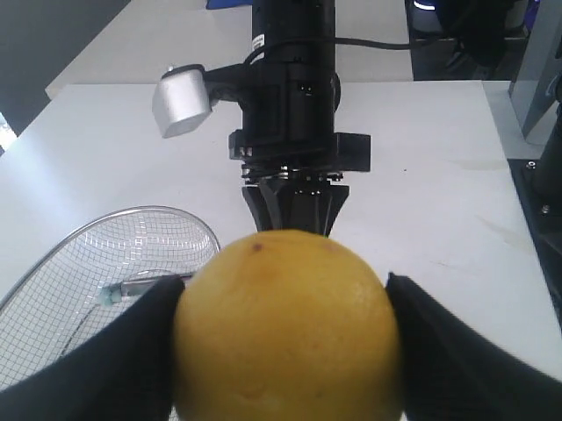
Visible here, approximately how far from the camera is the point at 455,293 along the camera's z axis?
0.432 metres

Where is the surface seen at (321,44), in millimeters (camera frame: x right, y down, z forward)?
(25, -87, 258)

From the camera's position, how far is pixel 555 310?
0.406m

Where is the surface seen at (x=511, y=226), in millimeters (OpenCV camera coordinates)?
(254, 39, 478)

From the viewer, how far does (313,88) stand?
0.835 feet

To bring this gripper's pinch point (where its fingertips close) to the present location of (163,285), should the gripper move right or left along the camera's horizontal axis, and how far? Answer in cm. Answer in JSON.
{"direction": "left", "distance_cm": 3.0}

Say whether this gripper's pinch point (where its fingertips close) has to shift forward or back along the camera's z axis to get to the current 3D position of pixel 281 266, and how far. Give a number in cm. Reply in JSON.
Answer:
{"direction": "back", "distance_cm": 2.6}

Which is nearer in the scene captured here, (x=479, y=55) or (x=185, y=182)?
(x=185, y=182)

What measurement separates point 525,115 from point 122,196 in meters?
1.117

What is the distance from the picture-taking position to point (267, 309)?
86mm

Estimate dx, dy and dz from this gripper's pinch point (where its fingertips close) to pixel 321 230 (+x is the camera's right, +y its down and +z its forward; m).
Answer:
(0.024, -0.008, 0.144)

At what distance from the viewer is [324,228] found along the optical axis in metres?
0.265

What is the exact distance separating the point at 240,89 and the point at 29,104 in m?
1.147

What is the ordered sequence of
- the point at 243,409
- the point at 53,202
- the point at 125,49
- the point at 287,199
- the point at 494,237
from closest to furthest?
the point at 243,409 → the point at 287,199 → the point at 494,237 → the point at 53,202 → the point at 125,49

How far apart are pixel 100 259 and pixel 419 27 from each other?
1.785 metres

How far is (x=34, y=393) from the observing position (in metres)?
0.065

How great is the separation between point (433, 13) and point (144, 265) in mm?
1706

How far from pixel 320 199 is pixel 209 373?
0.186 meters

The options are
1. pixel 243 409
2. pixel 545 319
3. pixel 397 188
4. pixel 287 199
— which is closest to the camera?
pixel 243 409

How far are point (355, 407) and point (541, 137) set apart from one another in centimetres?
132.7

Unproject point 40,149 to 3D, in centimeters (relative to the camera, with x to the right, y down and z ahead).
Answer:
(-38.6, -6.7, 70.5)

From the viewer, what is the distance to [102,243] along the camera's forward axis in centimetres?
46.8

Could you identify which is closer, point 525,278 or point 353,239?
point 525,278

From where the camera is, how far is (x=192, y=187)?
1.933ft

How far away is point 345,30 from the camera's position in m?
0.894

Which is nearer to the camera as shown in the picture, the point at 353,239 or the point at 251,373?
the point at 251,373

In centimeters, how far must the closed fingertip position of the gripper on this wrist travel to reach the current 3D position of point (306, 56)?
17.5
